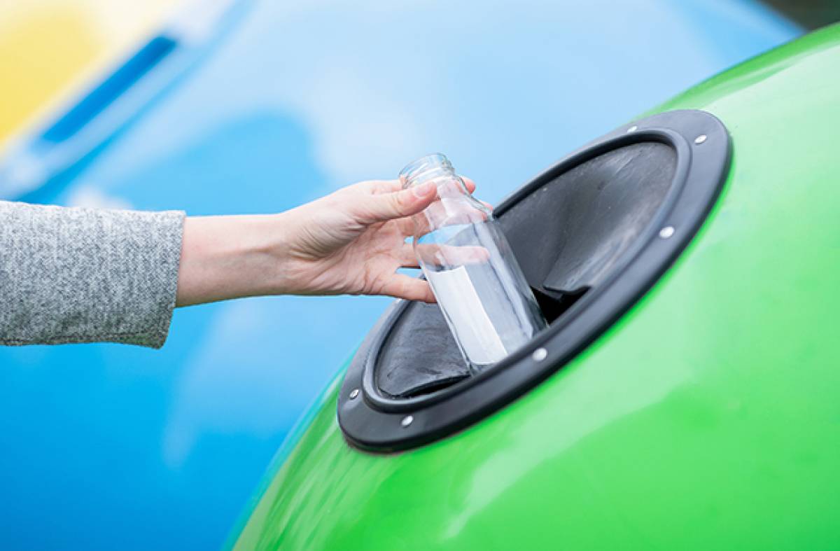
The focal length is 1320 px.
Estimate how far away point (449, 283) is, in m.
0.97
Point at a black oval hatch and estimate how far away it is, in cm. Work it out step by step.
Position in the image: (566, 272)
Edges: (354, 444), (724, 127)
Apparent span = sqrt((724 - 354)^2 + (444 - 127)^2) = 487 px
Real span: about 35.1 cm
Depth = focal length * real span / apparent span = 1320 * 35.1 / 487 = 95.1 cm
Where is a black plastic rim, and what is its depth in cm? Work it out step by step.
Position in the image: (576, 322)
Edges: (368, 449), (727, 143)
Apparent span = sqrt((727 - 368)^2 + (449 - 143)^2) = 472 px
Real span: about 31.6 cm
Depth = focal length * real span / apparent span = 1320 * 31.6 / 472 = 88.4 cm
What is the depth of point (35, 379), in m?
1.35
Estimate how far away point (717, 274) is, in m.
0.83
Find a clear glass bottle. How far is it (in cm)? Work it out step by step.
Position in the image: (470, 268)
Edges: (423, 157), (507, 353)
Apparent span = sqrt((507 - 423)^2 + (353 - 157)^2) = 213 px
Real span: about 15.9 cm
Depth = focal length * real span / apparent span = 1320 * 15.9 / 213 = 98.5 cm
